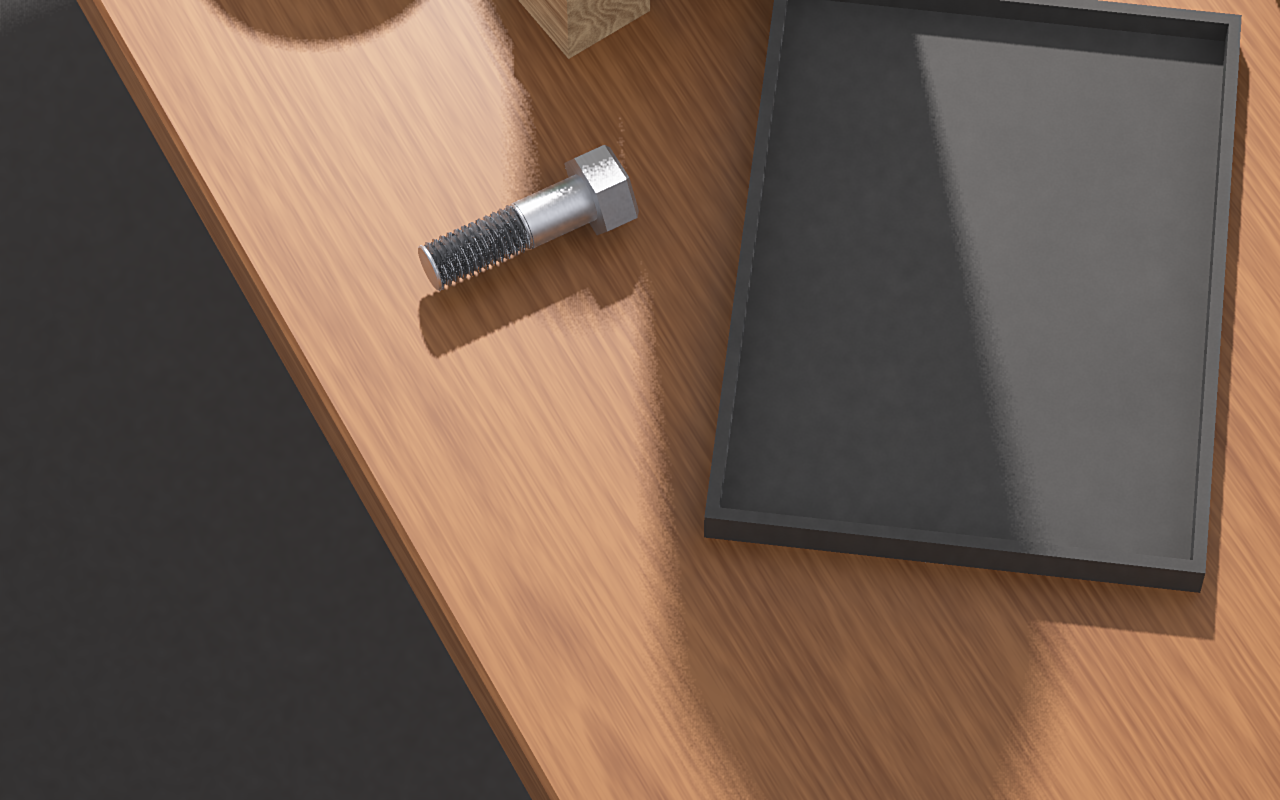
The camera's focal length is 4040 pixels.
depth from camera for point column 849, row 352
Answer: 1.25 meters.
how far is it the bolt located at column 536, row 219 to the tray located at column 983, row 287
Answer: 0.14 meters.
How far into the scene is the tray located at column 983, row 287, counting from the camera?
Answer: 1.26 meters.
Tell me the distance from the viewpoint to point column 1143, row 237.
Answer: 1.27 meters.
How far from the camera would you say the bolt located at column 536, row 219 is?
Answer: 1.25 meters.
